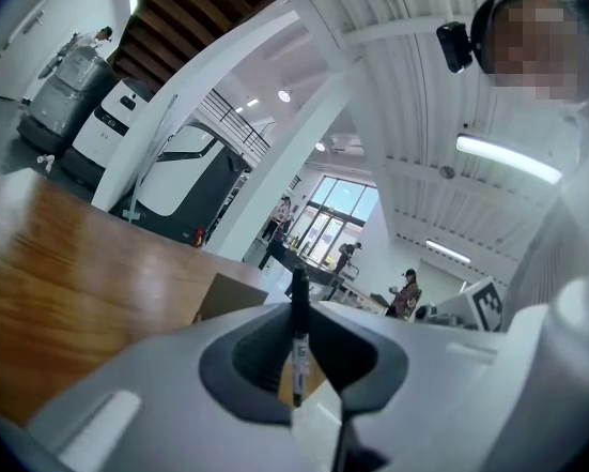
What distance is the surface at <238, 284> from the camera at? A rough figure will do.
The surface at <238, 284> sits about 8 in away.
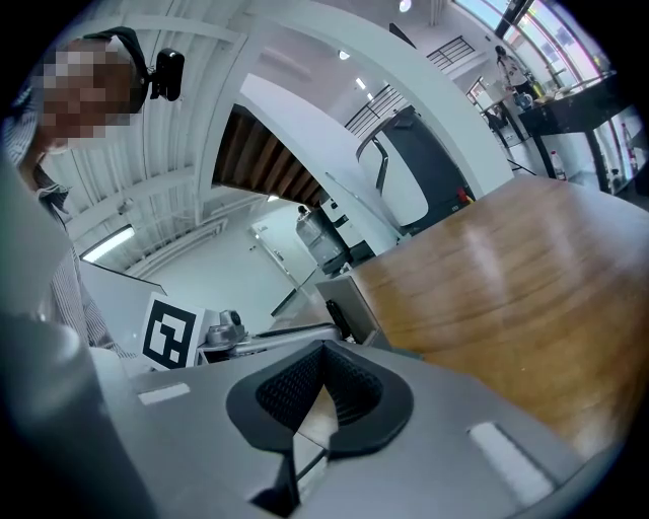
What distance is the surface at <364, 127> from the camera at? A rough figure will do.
The surface at <364, 127> sits about 180 in away.
